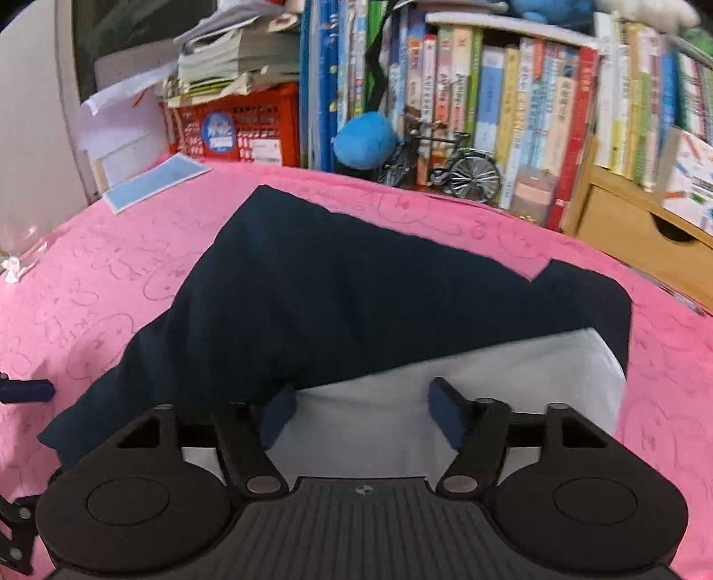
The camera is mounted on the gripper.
[INFO] pixel 200,161/pixel 267,33 farther from lens: Pixel 200,161.
[INFO] depth to pixel 455,133: 36.1 centimetres.
[INFO] depth of pixel 125,316: 25.6 centimetres.
[INFO] range pixel 345,176 to pixel 200,161: 31.5 centimetres.
[INFO] depth to pixel 255,178: 47.1 centimetres.
